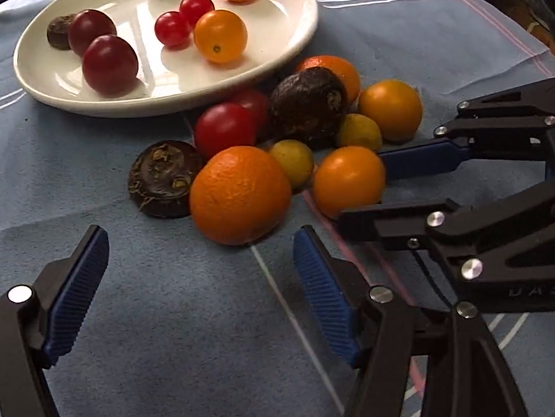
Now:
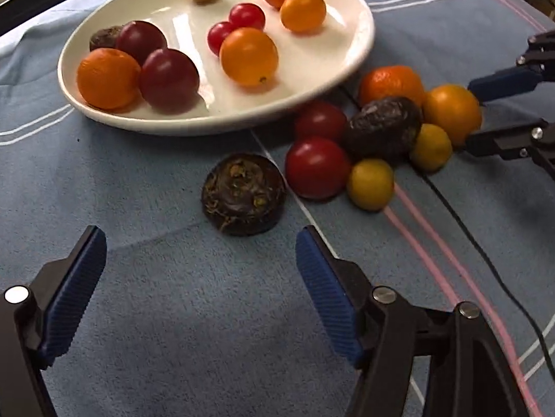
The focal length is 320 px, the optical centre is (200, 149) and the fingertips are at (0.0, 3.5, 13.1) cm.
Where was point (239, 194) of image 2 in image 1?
[160, 177]
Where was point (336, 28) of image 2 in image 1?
[279, 20]
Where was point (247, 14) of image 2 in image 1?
[197, 4]
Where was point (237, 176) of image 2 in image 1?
[159, 159]
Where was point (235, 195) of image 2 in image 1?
[156, 177]
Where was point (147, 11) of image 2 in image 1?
out of view
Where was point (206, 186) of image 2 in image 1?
[131, 167]
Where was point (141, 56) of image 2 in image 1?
[88, 42]
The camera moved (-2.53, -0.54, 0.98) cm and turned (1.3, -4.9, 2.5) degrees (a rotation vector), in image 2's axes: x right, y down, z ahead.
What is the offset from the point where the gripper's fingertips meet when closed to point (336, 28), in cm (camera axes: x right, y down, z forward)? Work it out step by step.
In image 1: (279, 20)
Lens distortion: too large to triangulate
Depth ≈ 23.2 cm
Right of the camera ≈ 11.2 cm
Down from the camera ≈ -9.9 cm
Offset = (right, down, depth) − fingertips = (11.2, -9.9, 23.2) − (0.0, 3.5, 13.1) = (11.2, -13.4, 10.1) cm
Is that point where the fingertips would close? no
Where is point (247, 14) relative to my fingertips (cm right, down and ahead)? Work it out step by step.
In image 1: (197, 4)
Lens distortion: too large to triangulate
Depth ≈ 23.3 cm
Right of the camera ≈ 3.7 cm
Down from the camera ≈ -10.6 cm
Offset = (right, down, depth) − fingertips = (3.7, -10.6, 23.3) − (0.0, 3.5, 13.1) = (3.7, -14.1, 10.2) cm
Is that point where the fingertips would close? no
